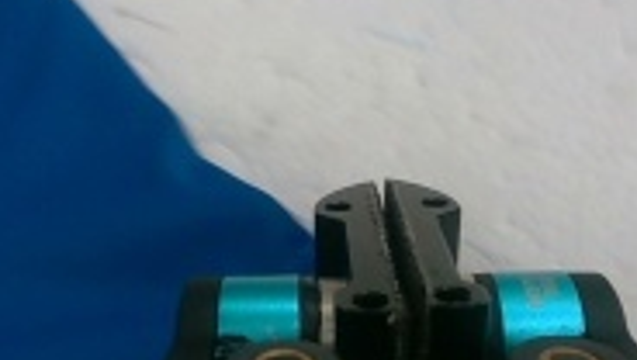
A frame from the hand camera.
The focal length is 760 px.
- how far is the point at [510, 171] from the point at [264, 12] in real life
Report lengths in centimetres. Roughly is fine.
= 6
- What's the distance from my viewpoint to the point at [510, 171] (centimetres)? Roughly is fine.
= 13
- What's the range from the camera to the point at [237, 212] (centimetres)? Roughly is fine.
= 13
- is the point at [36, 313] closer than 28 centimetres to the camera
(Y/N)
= Y
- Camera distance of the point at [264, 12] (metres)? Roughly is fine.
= 0.16
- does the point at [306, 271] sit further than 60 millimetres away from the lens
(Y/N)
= Y
